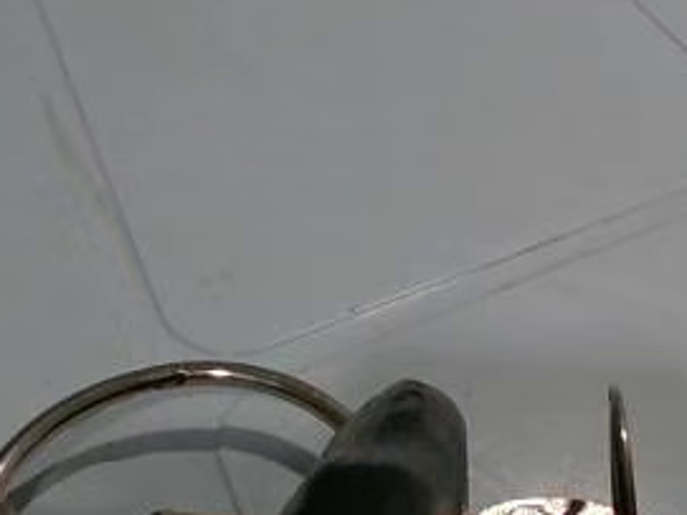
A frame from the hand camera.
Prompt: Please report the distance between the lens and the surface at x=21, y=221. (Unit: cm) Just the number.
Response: 14.4

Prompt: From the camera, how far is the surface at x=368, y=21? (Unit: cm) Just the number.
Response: 18.9

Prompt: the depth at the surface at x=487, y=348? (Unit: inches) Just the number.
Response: 5.0

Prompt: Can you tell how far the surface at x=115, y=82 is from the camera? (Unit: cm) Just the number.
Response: 16.9

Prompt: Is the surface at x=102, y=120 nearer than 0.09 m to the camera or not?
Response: no

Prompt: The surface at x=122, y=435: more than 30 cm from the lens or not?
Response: no

